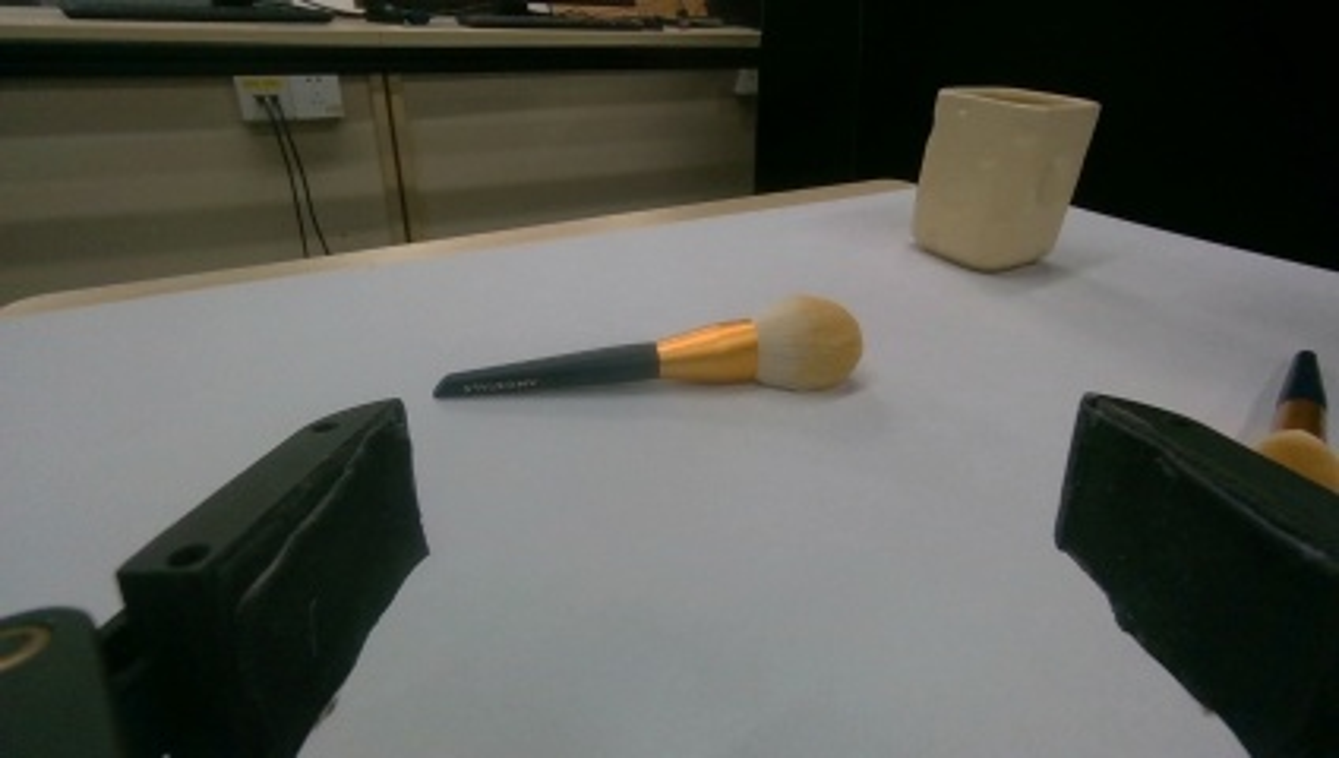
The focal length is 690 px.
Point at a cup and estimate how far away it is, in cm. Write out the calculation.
Pixel: (1012, 134)
Opposite edges: (923, 159), (1073, 194)
Apparent size = √((1073 - 923)² + (194 - 159)²) = 154 px
Actual size ≈ 10.1 cm
Distance = focal length · actual size / apparent size = 690 · 10.1 / 154 = 45.3 cm
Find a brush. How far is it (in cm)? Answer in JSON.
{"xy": [787, 348], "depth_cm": 30.7}
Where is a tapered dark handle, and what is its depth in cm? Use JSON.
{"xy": [620, 364], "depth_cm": 30.5}
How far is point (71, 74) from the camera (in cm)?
84.1
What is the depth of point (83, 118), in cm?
110.8
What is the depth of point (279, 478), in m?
0.07
